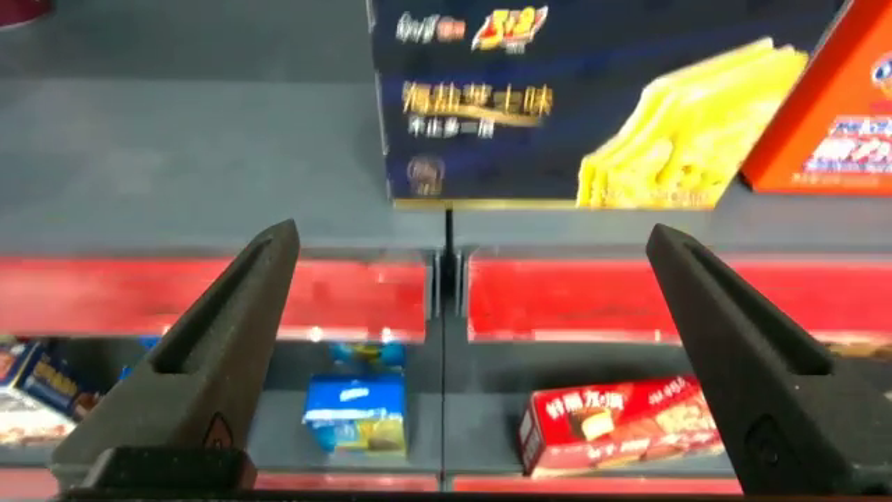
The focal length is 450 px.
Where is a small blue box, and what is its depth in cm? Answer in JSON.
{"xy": [354, 413], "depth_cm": 43.8}
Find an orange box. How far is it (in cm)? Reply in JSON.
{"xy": [823, 151], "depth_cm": 20.8}
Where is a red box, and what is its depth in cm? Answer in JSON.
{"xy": [618, 424], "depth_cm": 44.3}
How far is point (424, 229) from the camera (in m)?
0.217
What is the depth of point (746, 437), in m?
0.083
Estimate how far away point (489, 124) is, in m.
0.189
